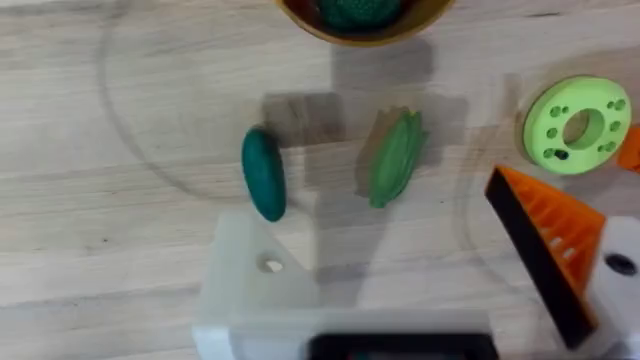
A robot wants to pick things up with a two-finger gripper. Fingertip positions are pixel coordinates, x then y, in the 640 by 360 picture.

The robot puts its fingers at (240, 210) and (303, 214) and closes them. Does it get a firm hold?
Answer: Yes

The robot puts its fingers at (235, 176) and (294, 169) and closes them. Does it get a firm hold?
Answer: Yes

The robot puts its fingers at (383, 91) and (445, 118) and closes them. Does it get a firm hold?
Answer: No

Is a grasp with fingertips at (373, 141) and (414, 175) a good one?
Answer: Yes

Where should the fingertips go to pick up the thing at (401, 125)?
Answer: [[369, 146], [417, 170]]

